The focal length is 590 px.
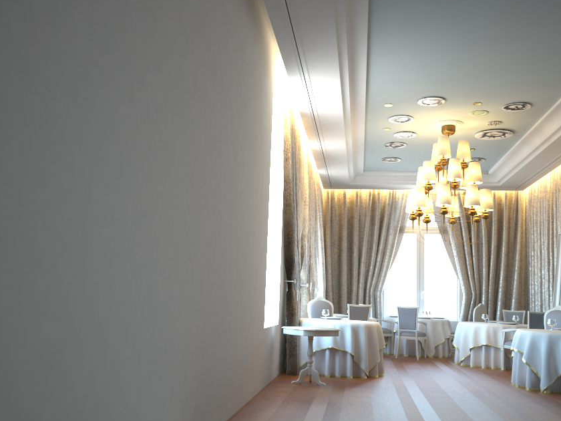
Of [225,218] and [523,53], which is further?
[523,53]

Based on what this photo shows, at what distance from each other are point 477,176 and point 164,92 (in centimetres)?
758

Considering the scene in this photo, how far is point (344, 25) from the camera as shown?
650cm

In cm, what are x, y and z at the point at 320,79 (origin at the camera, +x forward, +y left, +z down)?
(794, -53, -173)

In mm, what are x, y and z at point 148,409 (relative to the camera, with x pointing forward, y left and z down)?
(3413, 771, 1165)

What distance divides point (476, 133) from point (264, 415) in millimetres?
7338

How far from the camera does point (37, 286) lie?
7.25 feet

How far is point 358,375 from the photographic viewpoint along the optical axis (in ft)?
29.9

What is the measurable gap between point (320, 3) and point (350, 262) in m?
10.2

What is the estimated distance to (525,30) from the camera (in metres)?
6.94

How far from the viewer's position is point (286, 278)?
9771mm

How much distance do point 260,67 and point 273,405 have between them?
152 inches

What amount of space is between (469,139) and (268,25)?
5544mm

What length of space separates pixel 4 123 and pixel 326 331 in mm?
6523

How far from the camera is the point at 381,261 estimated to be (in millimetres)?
15067

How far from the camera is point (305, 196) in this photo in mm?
11456

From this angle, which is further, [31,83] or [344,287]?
[344,287]

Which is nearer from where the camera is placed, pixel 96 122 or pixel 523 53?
pixel 96 122

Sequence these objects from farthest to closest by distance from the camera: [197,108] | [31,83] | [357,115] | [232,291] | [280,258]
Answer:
[357,115]
[280,258]
[232,291]
[197,108]
[31,83]

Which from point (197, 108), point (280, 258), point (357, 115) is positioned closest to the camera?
point (197, 108)

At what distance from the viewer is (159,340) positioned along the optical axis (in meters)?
3.58

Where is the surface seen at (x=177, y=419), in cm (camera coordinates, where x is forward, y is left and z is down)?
(398, 70, 142)

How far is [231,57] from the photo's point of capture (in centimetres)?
547
